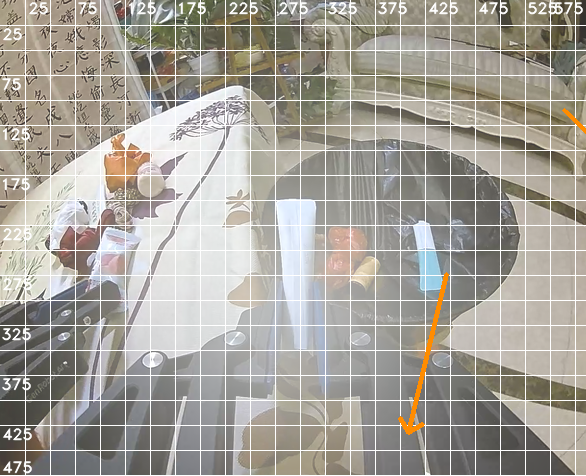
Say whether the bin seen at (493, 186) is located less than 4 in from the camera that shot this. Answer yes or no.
No
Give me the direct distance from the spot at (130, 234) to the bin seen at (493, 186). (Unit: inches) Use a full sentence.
The direct distance between the spot at (130, 234) and the bin seen at (493, 186) works out to 14.5 in.
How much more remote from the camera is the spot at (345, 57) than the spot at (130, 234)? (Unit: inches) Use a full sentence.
Relative to the camera, the spot at (345, 57) is deeper than the spot at (130, 234) by 42.0 in.
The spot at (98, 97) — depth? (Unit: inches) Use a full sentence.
The spot at (98, 97) is at a depth of 29.3 in.
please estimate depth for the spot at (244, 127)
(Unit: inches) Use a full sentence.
From where the picture was taken, the spot at (244, 127) is about 10.7 in away.
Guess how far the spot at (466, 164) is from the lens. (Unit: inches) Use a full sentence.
From the viewpoint of this photo, the spot at (466, 164) is 10.8 in away.
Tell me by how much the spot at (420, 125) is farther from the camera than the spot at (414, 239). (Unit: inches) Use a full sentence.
How much farther the spot at (420, 125) is than the spot at (414, 239) from the camera: 40.5 in.
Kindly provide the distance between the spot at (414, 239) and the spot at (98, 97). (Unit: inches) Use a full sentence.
Measured point to point, the spot at (414, 239) and the spot at (98, 97) are 46.1 in apart.
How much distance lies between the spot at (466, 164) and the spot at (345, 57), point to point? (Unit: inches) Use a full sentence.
The distance of the spot at (466, 164) from the spot at (345, 57) is about 53.3 in.
